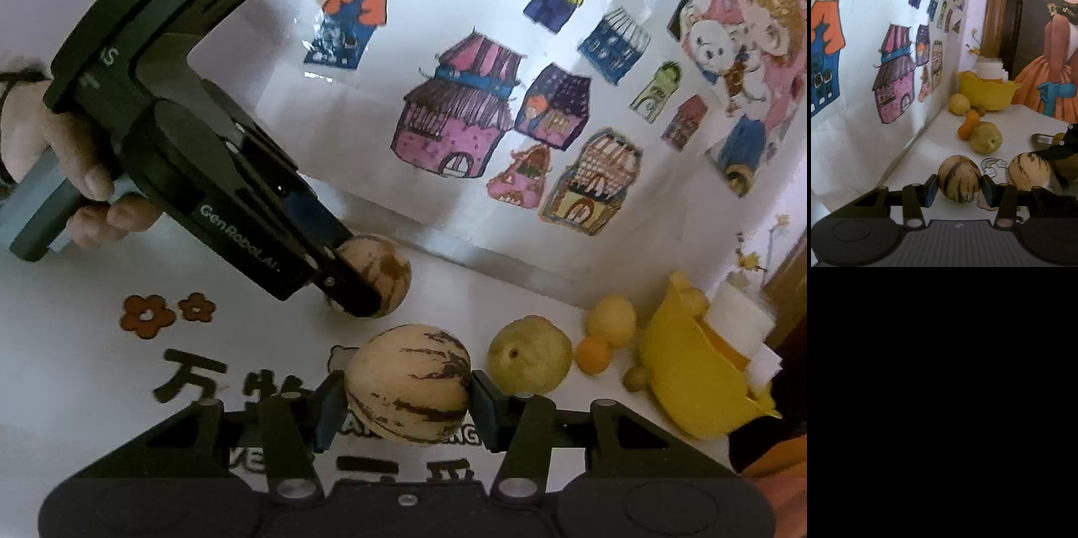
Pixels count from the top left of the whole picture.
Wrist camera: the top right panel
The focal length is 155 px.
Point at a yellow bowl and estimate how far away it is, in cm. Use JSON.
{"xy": [987, 94], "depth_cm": 40.6}
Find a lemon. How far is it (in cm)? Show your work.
Position in the image: (959, 103)
Opposite edges: (951, 112), (966, 97)
Apparent size = sqrt((966 - 951)**2 + (112 - 97)**2) = 21 px
Actual size ~ 5.6 cm
Distance from the camera = focal length * actual size / apparent size = 155 * 5.6 / 21 = 41.3 cm
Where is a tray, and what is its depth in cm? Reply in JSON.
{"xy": [1076, 189], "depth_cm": 20.9}
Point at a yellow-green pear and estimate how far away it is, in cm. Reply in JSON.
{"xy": [986, 140], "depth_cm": 24.3}
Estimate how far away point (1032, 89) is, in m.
0.737
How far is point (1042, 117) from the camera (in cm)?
51.6
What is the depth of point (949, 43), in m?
0.326
